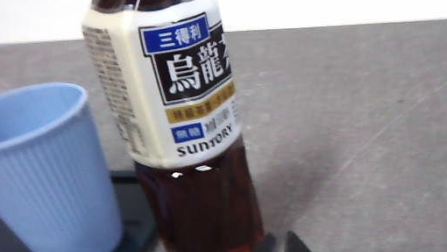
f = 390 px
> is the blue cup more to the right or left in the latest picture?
Left
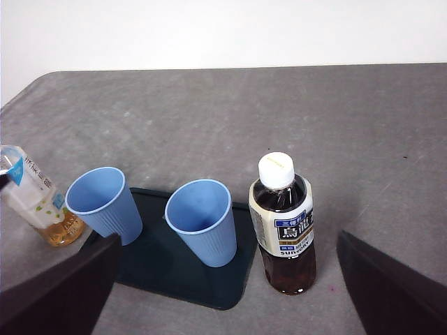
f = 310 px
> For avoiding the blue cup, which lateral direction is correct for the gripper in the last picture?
Right
